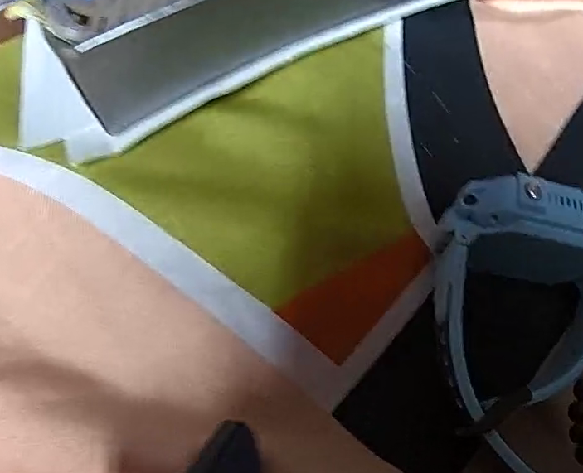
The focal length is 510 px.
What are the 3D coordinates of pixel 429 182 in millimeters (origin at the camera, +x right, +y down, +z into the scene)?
(44, -18, 161)

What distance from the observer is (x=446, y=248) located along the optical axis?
134 mm

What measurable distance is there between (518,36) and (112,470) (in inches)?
7.83

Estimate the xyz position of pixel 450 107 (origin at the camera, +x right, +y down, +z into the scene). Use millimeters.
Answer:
(52, -45, 164)

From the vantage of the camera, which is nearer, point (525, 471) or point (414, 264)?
point (525, 471)

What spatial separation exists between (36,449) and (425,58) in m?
0.178

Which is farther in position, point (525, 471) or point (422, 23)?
point (422, 23)

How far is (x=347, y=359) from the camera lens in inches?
5.37

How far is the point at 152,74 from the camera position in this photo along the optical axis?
14.9 centimetres

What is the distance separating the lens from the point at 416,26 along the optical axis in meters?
0.173

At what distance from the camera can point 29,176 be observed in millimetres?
160

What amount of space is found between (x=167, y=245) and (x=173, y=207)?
0.040 ft

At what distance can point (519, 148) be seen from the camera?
0.523 feet

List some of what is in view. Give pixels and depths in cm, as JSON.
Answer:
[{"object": "watch", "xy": [532, 270], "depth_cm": 13.4}]

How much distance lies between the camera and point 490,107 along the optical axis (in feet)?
0.535

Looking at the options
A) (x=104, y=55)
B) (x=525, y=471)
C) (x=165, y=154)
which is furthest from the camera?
(x=165, y=154)

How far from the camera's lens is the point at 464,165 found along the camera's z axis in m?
0.161

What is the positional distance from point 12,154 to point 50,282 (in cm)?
5.4
